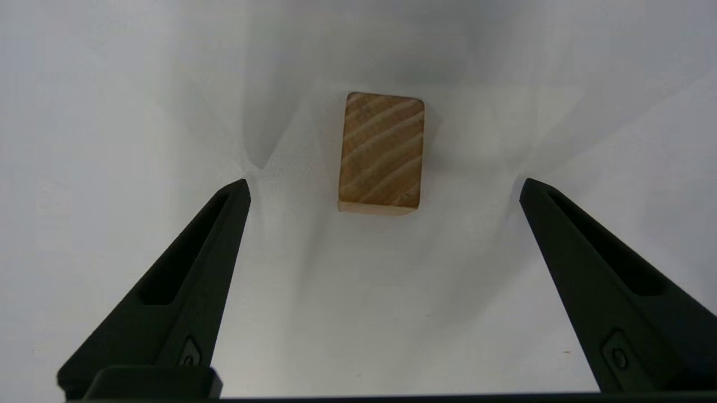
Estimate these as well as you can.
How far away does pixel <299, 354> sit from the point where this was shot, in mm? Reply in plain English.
Around 220mm.

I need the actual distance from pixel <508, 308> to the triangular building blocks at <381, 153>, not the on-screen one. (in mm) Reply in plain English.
approx 121mm

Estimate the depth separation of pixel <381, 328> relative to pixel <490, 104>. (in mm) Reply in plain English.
I'd say 83mm.

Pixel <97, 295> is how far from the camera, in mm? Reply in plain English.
Approximately 188mm.

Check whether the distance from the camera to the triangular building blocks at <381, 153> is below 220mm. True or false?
true

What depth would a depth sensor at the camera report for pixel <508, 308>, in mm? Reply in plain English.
Roughly 185mm.

